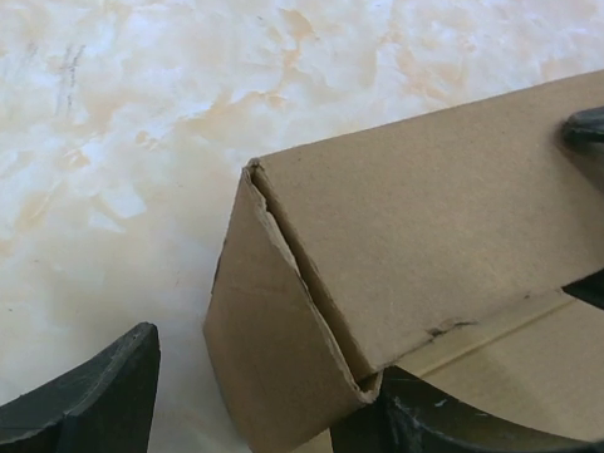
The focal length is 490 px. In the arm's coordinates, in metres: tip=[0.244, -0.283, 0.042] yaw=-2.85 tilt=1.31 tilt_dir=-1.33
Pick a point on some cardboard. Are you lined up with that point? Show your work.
Cardboard: pixel (383, 239)
Going straight down, the gripper lands at: (238, 333)
Gap right in the picture ≈ 0.018 m
Gap up in the picture ≈ 0.002 m
Picture right, in the arm's axes = (cos(yaw), sin(yaw)) = (cos(-2.85), sin(-2.85)) = (-0.958, -0.287)
Picture up, in the arm's axes = (-sin(yaw), cos(yaw)) = (0.287, -0.958)
Move = gap right · picture right + gap up · picture up = 0.018 · (-0.958, -0.287) + 0.002 · (0.287, -0.958) = (-0.017, -0.007) m
Target = tip + move = (0.244, -0.283) + (-0.017, -0.007) = (0.227, -0.290) m
Length of the move = √((-0.017)² + (-0.007)²) = 0.018 m
Lined up (within 0.02 m)? 0.018 < 0.02, so yes
